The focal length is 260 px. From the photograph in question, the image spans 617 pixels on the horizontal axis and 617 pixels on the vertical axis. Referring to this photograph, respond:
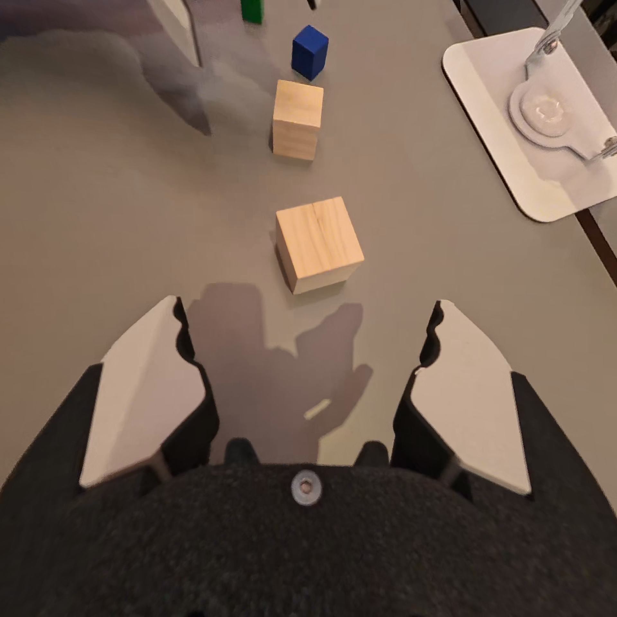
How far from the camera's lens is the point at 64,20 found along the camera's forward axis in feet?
0.799

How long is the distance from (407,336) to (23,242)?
1.061ft

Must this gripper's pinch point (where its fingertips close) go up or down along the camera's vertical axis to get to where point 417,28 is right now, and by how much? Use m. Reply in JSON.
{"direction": "up", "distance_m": 0.311}

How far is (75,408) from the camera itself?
0.219 feet

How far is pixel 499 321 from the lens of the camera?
0.243 meters

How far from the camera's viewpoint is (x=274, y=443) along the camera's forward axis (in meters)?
0.201

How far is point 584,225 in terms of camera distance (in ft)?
0.902

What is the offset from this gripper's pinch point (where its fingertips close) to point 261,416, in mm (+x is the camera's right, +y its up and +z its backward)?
(-37, -94, -60)

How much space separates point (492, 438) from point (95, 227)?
285 mm

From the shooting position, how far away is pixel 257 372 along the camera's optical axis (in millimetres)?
209

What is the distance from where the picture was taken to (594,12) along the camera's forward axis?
4.615ft

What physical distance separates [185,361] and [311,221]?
0.445 ft

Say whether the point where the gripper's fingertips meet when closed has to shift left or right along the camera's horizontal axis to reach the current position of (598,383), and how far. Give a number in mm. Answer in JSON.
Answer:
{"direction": "right", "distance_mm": 273}

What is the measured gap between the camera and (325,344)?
0.722ft

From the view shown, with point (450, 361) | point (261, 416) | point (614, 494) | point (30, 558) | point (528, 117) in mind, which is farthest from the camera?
point (528, 117)

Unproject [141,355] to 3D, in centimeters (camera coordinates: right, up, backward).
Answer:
(-5.4, -1.5, -8.3)

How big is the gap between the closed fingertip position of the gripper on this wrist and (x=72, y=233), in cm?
21.0

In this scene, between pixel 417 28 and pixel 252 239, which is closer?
pixel 252 239

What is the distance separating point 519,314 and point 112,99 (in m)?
0.427

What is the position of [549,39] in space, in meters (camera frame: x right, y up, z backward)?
(0.257, 0.287, -0.276)

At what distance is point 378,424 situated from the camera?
0.213 metres

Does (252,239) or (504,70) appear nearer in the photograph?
(252,239)

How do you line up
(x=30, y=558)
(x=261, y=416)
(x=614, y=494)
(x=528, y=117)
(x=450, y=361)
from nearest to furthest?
(x=30, y=558)
(x=450, y=361)
(x=261, y=416)
(x=614, y=494)
(x=528, y=117)

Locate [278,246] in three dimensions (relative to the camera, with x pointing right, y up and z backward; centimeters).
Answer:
(-2.6, 5.4, -22.3)

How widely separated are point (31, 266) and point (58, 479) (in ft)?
0.766

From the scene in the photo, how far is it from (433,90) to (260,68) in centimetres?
18.7

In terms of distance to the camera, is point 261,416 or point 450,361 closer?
point 450,361
